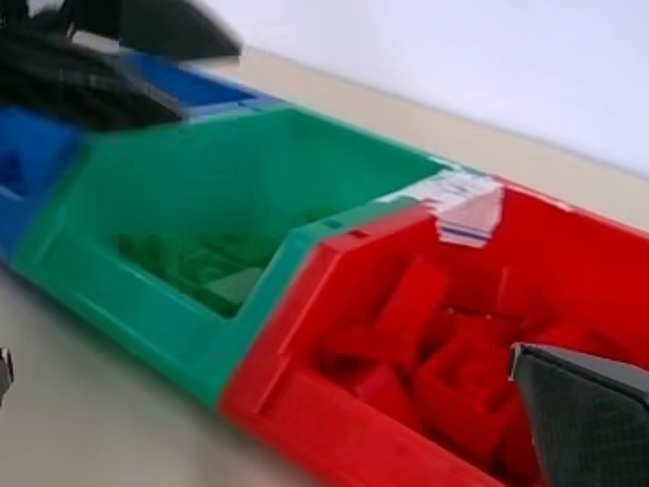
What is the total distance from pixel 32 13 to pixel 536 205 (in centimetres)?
22.7

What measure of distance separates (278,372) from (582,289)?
0.530 ft

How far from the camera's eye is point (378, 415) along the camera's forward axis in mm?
233

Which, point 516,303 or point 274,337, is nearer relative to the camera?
point 274,337

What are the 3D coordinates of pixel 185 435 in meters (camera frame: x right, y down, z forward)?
(-0.051, 0.070, 0.261)

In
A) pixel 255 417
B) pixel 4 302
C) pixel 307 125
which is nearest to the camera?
pixel 255 417

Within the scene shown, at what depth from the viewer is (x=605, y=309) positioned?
1.099ft

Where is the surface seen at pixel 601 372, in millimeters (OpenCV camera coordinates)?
(31, 15, 87)

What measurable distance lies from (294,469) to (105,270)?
0.106 m

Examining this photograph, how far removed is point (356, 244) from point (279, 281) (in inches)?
1.18

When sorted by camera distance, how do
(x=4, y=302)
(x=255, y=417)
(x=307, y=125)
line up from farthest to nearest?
(x=307, y=125), (x=4, y=302), (x=255, y=417)

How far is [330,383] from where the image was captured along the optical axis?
0.242 meters

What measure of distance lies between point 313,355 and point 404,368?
3.2 centimetres

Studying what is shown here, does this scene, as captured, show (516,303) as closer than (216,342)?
No

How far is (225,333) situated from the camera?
255 millimetres

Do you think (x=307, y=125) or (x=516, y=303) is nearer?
(x=516, y=303)

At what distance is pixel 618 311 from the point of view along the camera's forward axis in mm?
332

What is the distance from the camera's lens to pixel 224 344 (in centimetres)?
25.3

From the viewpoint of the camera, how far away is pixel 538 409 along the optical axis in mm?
99

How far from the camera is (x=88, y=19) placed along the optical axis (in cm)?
32.5

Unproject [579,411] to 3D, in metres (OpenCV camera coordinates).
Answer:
(0.029, 0.020, 0.088)

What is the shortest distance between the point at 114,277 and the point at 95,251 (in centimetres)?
1.6

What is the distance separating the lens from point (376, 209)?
0.299m
